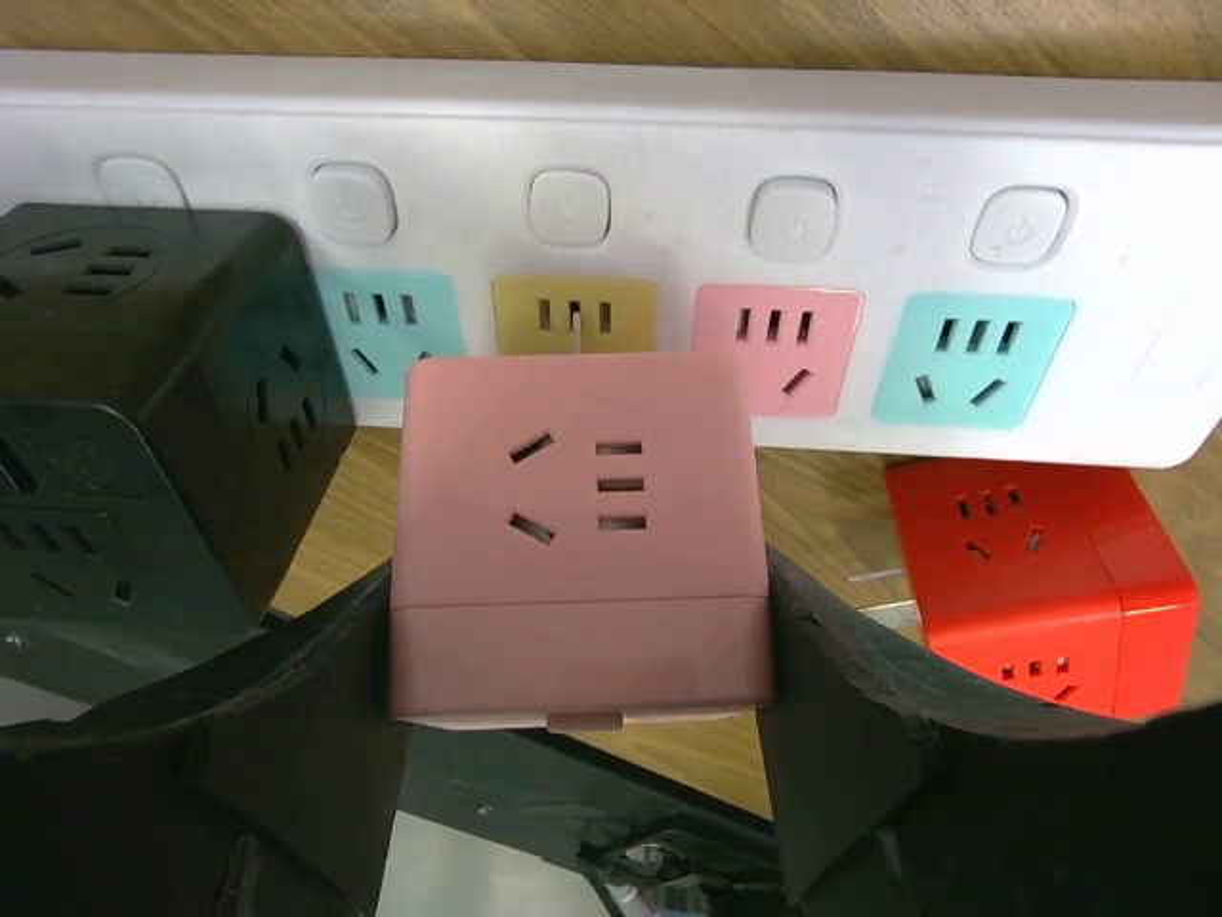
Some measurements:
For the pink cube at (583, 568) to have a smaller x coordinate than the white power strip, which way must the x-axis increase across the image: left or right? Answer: right
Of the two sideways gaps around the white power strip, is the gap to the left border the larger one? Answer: yes
